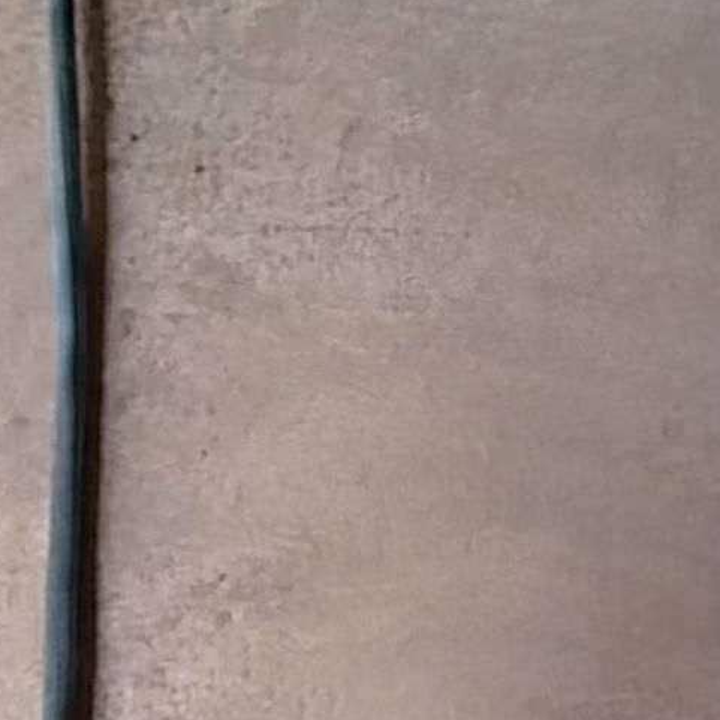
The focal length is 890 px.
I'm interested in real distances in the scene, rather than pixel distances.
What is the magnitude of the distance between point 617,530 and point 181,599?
0.25m

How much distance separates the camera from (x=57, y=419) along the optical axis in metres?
0.52

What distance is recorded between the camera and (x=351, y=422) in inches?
20.59

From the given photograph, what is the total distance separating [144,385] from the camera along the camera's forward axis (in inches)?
20.73

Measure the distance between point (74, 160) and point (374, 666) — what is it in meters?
0.34

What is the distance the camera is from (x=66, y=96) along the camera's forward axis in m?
0.51

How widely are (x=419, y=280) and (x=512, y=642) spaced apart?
215 millimetres

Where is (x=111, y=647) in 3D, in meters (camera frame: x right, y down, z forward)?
(-0.143, 0.165, 0.529)

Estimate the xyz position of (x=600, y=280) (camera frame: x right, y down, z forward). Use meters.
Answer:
(0.139, -0.046, 0.511)

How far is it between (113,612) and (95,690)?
1.85 inches

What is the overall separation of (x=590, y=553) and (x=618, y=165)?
8.84 inches

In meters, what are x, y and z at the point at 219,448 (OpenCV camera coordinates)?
(-0.082, 0.051, 0.528)

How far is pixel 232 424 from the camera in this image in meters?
0.53

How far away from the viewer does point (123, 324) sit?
0.53 metres

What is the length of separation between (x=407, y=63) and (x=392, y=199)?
81 millimetres

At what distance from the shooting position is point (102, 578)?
528 millimetres

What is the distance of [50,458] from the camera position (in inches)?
20.56

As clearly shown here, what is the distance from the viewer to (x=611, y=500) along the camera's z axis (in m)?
0.51
